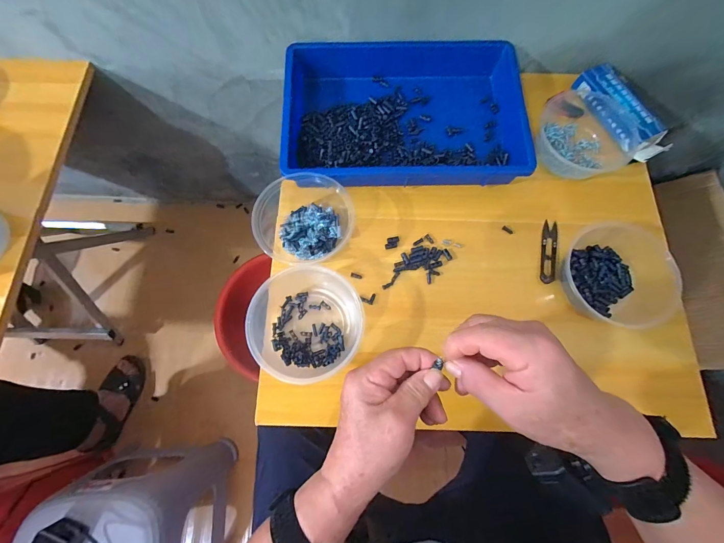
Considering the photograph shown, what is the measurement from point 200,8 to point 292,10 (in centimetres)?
14.3

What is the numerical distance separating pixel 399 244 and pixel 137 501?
2.185ft

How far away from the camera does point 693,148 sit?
2.297ft

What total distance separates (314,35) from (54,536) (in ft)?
3.07

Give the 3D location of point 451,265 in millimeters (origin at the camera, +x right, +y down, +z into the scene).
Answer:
(132, -9, 477)

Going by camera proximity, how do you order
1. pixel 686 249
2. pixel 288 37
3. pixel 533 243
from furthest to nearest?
pixel 686 249 > pixel 288 37 > pixel 533 243

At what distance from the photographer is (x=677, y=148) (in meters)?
0.72

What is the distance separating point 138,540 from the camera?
573 millimetres

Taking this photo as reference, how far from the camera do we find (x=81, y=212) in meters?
1.00

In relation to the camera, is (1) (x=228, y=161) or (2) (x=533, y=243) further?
(1) (x=228, y=161)

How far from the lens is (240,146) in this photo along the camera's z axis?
80.7 cm

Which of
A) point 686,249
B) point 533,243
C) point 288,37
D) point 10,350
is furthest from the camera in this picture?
point 10,350

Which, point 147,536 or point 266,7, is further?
point 147,536

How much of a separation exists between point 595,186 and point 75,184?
1346 millimetres

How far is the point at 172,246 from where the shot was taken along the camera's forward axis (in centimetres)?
103.3

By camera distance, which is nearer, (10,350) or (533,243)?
(533,243)

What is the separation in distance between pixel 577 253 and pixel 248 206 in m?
0.91

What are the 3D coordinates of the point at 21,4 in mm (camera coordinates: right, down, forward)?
(-531, -416, 502)

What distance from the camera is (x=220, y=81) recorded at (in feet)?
2.08

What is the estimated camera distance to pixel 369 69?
1.854 ft

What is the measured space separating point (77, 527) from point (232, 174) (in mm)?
825

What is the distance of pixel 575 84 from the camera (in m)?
0.55

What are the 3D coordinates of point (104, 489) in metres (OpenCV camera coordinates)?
(-0.489, 0.415, 0.611)
